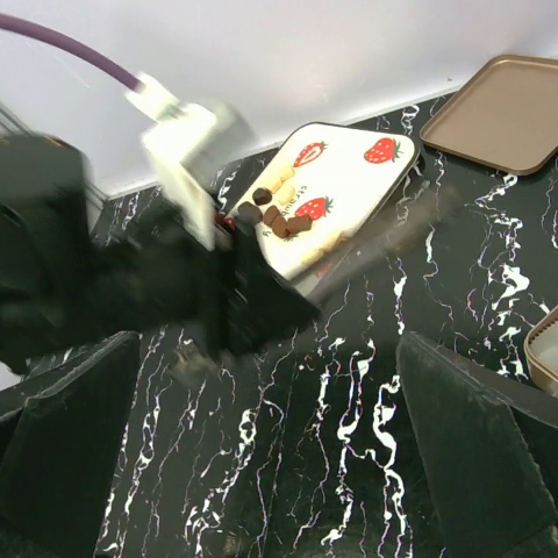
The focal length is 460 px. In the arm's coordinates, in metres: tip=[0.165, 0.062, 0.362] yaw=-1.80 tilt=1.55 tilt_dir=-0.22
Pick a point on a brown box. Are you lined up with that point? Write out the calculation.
Brown box: at (544, 377)
Spot straight below the gripper: (473, 530)
Error right in the picture ~ 0.095 m
Error up in the picture ~ 0.102 m
Picture right, in the arm's axes = (cos(yaw), sin(yaw)) = (cos(-1.80), sin(-1.80)) = (-0.227, -0.974)
Picture up, in the arm's axes = (-sin(yaw), cos(yaw)) = (0.974, -0.227)
Move = error right * picture right + error up * picture up = 0.095 * (-0.227, -0.974) + 0.102 * (0.974, -0.227) = (0.078, -0.116) m
New position = tip + move = (0.165, 0.062) + (0.078, -0.116) = (0.243, -0.054) m
Distance to move = sqrt(0.078**2 + (-0.116)**2) = 0.140 m
Lined up (within 0.02 m)? 0.140 >= 0.02, so no
